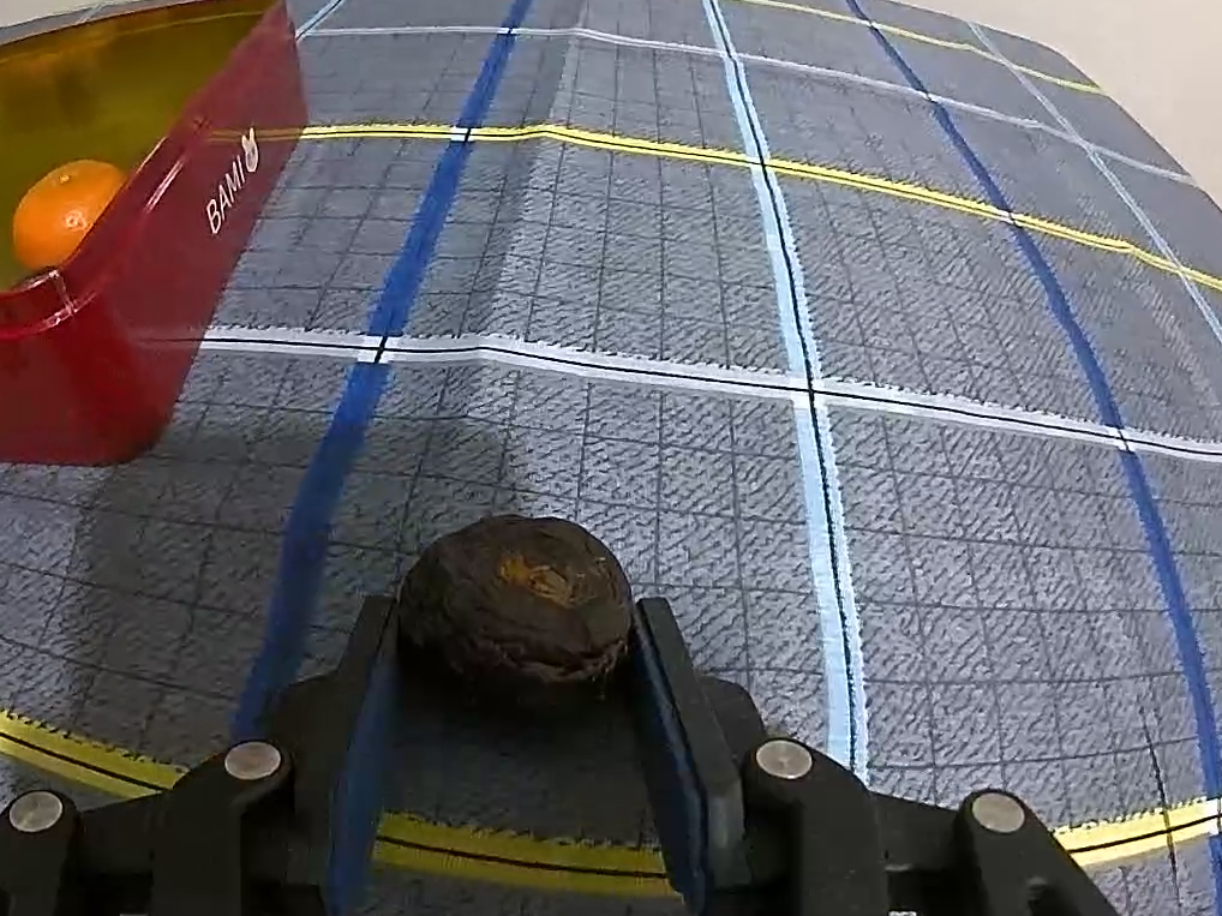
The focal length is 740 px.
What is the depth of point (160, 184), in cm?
15.0
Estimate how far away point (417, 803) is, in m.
0.110
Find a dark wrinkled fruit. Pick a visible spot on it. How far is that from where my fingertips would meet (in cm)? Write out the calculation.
Where the fingertips would meet: pixel (520, 637), depth ≈ 12.9 cm
Dark wrinkled fruit: pixel (515, 612), depth ≈ 10.6 cm
Forward = object depth − fingertip depth = 10.6 − 12.9 = -2.3 cm
Right of the fingertips ≈ -0.1 cm
Down from the fingertips ≈ -1.0 cm
Total distance = √(forward² + right² + down²) = √((-2.3)² + (-0.1)² + (-1.0)²) = 2.5 cm
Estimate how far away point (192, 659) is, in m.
0.125
